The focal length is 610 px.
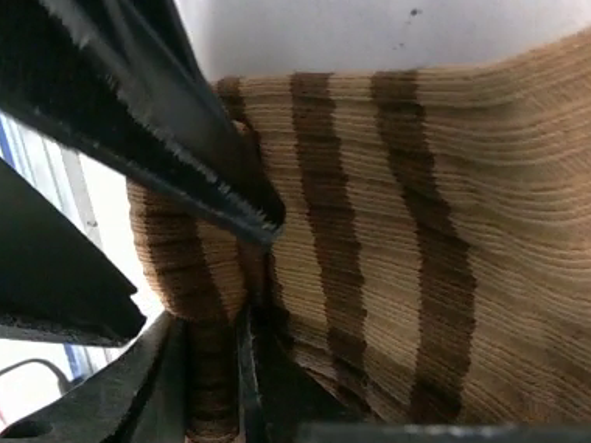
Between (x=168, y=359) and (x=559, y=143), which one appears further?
(x=168, y=359)

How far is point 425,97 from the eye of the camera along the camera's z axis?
0.085 meters

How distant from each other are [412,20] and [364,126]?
17 millimetres

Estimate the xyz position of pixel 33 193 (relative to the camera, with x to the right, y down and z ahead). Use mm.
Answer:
(-49, -5, 111)

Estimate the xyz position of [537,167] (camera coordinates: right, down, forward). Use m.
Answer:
(0.027, -0.006, 0.073)

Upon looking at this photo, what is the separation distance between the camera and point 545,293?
0.081m

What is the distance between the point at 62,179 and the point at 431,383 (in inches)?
7.22

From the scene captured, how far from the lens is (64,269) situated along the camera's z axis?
0.105 metres

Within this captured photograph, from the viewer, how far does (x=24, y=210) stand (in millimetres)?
106

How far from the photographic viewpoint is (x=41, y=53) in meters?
0.058

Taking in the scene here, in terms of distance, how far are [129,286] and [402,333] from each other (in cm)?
5.3

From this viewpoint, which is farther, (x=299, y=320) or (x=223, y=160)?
(x=299, y=320)

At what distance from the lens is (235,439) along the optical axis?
131mm

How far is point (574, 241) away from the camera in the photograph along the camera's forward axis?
73 millimetres

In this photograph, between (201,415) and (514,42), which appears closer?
(514,42)

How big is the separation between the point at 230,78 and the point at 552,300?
76 mm

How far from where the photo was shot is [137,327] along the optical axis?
0.371 feet

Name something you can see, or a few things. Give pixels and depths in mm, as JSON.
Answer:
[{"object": "striped sock", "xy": [475, 181], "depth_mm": 83}]
